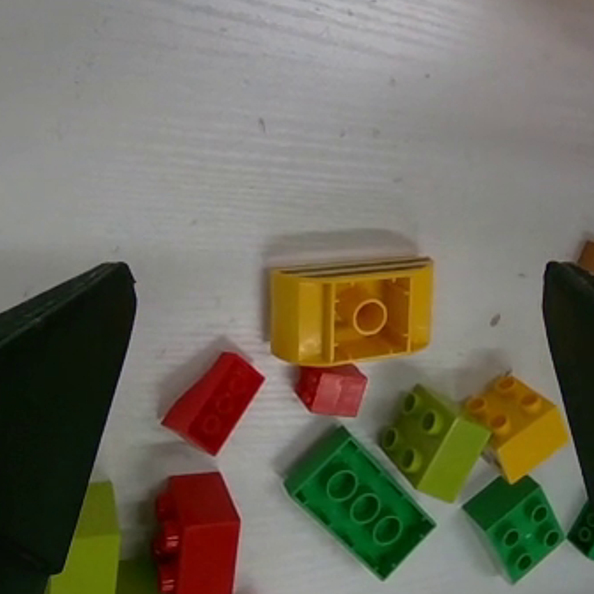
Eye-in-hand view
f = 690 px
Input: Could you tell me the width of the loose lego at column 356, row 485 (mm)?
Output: Best guess: 32 mm.
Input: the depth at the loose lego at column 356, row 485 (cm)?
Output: Somewhere near 26.8 cm.
